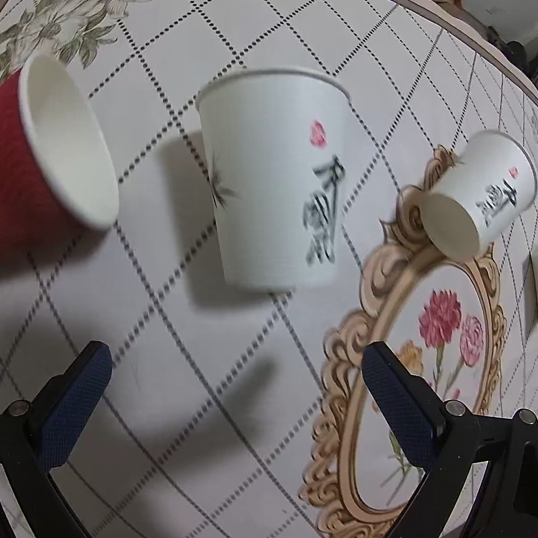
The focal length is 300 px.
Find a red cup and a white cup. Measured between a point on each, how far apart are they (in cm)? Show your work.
Red cup: at (24, 176), depth ≈ 7.7 cm
White cup: at (272, 126), depth ≈ 10.4 cm
Gap in the image plane ≈ 8.6 cm
Depth gap = 10.4 - 7.7 = 2.7 cm
Total distance = sqrt(gap in the image plane^2 + depth gap^2) = sqrt(8.6^2 + 2.7^2) = 9.0 cm
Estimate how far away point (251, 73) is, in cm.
10.0
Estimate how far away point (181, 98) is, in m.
0.161
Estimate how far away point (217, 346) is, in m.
0.159
